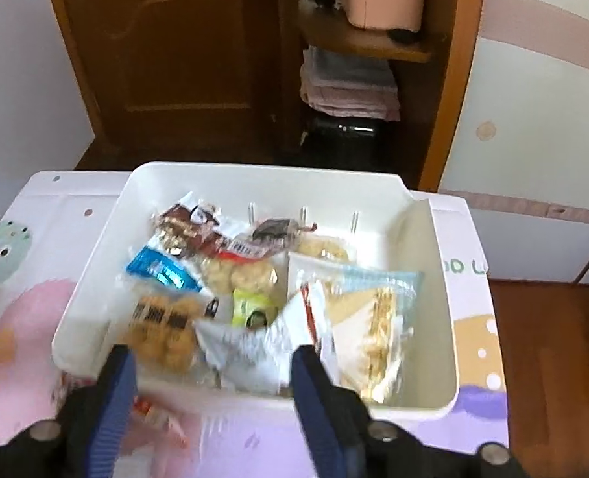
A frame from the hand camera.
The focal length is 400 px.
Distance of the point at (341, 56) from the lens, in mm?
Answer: The camera is 1176mm from the point at (341, 56).
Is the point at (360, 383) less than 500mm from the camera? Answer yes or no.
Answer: yes
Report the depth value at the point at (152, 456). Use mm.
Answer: Approximately 268mm.
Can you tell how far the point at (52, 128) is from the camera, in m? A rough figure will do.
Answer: It's roughly 1.28m from the lens.
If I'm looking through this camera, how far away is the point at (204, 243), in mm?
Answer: I'd estimate 399mm.
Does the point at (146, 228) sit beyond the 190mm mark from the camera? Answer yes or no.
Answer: yes
